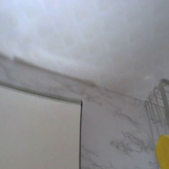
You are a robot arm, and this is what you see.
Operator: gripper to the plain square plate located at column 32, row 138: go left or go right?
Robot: left
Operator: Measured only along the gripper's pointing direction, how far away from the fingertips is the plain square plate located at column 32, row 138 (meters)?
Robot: 0.182 m
